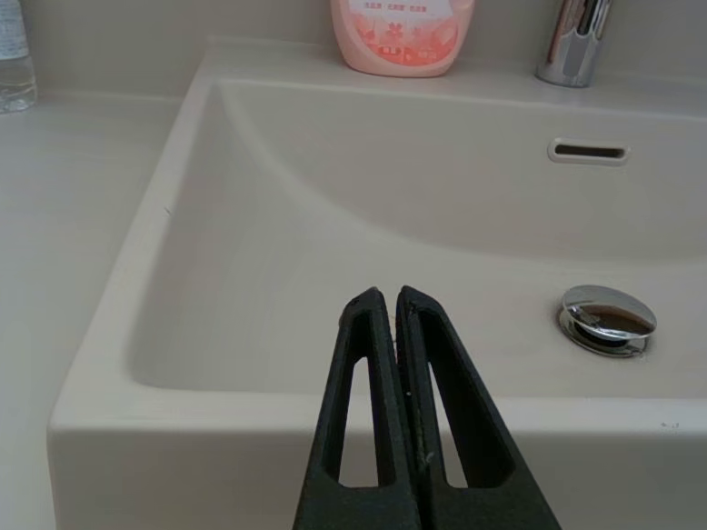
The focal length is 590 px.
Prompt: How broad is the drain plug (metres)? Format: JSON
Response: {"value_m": 0.062}

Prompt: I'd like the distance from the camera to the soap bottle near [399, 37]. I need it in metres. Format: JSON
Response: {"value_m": 0.458}

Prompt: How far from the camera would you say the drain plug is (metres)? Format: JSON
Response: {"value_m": 0.430}

